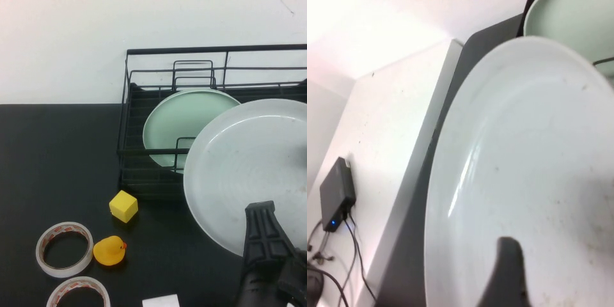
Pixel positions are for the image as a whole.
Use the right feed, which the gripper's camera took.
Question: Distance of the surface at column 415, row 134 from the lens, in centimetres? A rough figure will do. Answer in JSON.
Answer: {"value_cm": 79}

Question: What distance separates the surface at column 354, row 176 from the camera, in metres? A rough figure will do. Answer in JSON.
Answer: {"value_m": 0.93}

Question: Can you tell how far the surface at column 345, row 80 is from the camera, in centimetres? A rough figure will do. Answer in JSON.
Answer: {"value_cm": 124}

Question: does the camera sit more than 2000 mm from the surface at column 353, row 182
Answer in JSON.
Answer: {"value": false}

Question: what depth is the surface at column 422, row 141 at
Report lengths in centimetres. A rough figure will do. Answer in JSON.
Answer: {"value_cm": 76}

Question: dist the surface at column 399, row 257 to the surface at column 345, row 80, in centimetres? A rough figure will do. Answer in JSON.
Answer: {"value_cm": 75}

